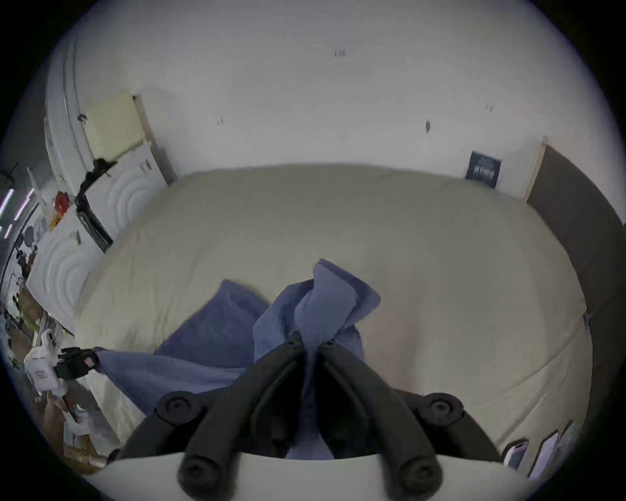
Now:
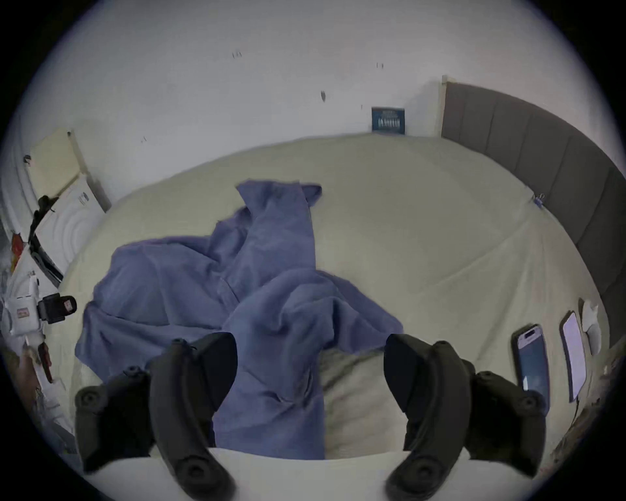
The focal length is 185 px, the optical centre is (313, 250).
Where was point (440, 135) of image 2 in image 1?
[527, 199]
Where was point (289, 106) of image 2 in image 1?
[390, 128]
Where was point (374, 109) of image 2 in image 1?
[474, 153]
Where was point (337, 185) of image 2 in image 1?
[442, 272]
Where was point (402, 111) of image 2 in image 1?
[499, 162]
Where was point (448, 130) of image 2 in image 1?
[536, 198]
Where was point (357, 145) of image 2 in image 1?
[457, 202]
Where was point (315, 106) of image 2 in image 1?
[417, 136]
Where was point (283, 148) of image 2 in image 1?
[379, 179]
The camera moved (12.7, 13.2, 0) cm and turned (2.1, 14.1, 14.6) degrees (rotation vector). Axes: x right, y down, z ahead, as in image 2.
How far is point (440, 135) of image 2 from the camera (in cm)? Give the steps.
In image 1: (527, 199)
Lens distortion: too large to triangulate
Depth ≈ 66.9 cm
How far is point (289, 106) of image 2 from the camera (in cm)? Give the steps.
In image 1: (390, 128)
Lens distortion: too large to triangulate
Depth ≈ 65.0 cm
